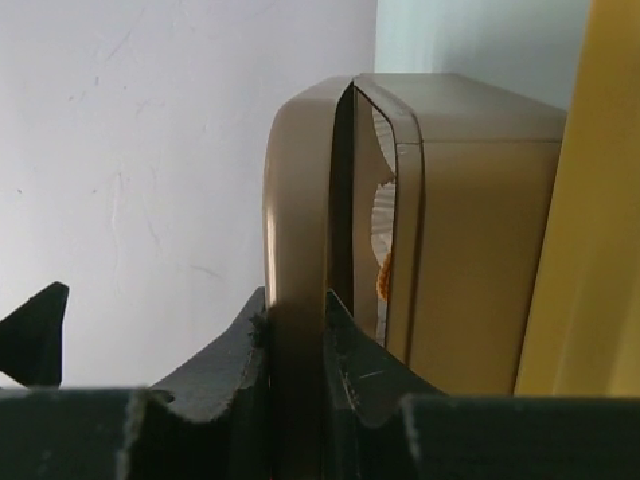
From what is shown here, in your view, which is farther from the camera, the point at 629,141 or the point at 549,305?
the point at 549,305

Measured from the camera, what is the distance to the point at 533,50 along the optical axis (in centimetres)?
19.8

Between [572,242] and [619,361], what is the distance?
35mm

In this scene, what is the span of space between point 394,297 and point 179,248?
1.885ft

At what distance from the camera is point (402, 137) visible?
0.522ft

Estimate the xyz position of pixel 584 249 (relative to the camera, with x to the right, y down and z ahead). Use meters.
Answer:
(0.076, 0.003, 0.153)

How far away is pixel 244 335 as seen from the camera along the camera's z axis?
0.344 ft

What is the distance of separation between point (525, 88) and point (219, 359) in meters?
0.170

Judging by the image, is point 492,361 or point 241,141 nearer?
point 492,361

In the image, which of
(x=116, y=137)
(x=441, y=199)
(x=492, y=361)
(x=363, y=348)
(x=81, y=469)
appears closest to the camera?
(x=81, y=469)

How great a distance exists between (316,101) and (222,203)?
22.82 inches

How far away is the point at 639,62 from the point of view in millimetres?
129

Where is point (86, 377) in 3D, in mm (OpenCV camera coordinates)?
(-346, 204, 764)

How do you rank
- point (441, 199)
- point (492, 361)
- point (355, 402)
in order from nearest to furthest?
1. point (355, 402)
2. point (441, 199)
3. point (492, 361)

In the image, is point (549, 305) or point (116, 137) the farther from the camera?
point (116, 137)

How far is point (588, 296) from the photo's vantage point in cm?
15.3

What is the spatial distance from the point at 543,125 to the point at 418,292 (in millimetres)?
63

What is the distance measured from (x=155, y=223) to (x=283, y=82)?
0.812 ft

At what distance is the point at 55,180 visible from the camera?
0.663 metres

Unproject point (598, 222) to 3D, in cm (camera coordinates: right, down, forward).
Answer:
(7.7, -0.5, 14.7)

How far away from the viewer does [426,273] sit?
0.535 ft

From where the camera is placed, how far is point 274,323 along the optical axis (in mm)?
109

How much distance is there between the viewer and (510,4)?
216 mm
